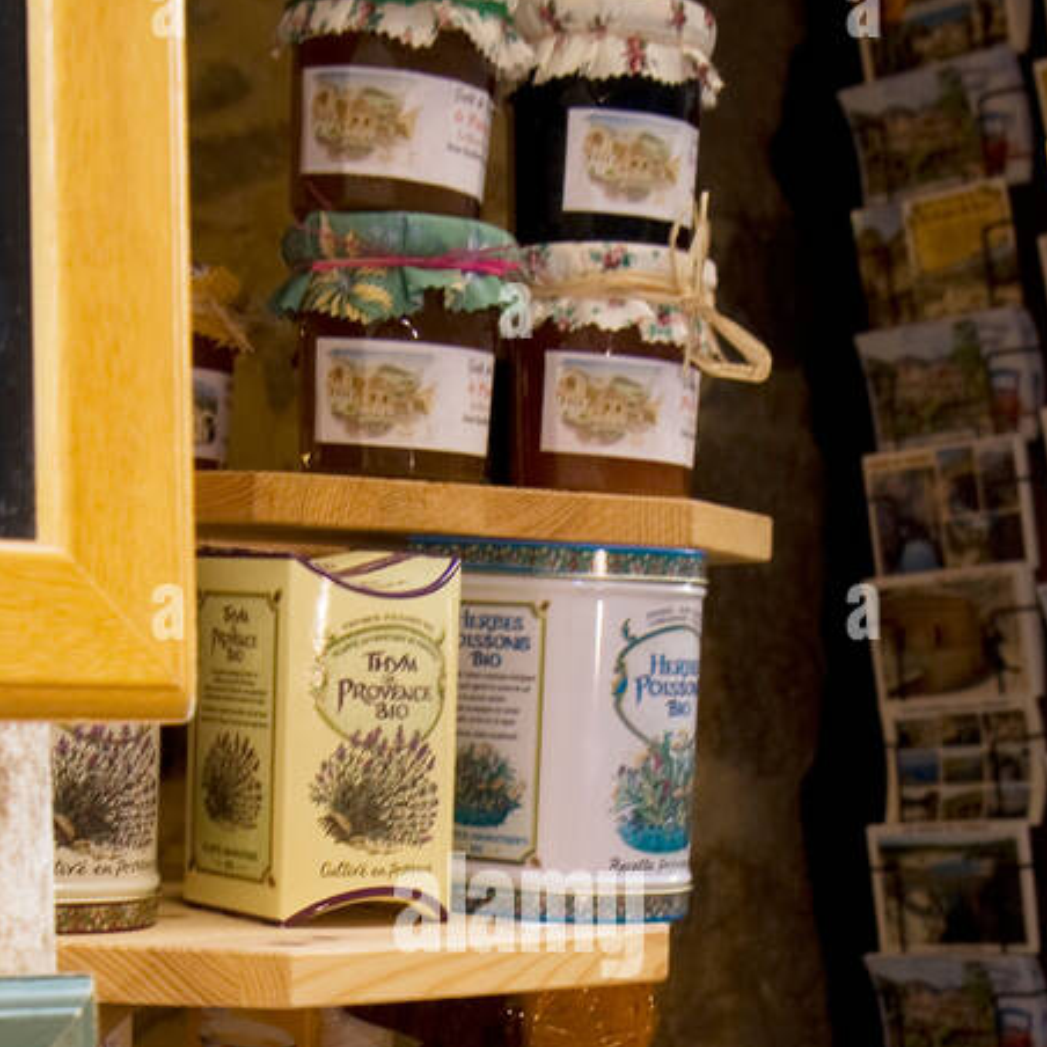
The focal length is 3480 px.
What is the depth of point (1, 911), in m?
0.758
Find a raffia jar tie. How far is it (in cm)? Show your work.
Position in the image: (677, 295)
Endpoints: (533, 274), (770, 355)
Span in pixels = √((770 - 533)² + (355 - 274)²) = 250 px
Physical span ≈ 9.0 cm
Distance = focal length · physical span / span in pixels = 3480 · 9.0 / 250 = 125.3 cm
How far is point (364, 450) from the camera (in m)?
1.205
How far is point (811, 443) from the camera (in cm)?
202.6
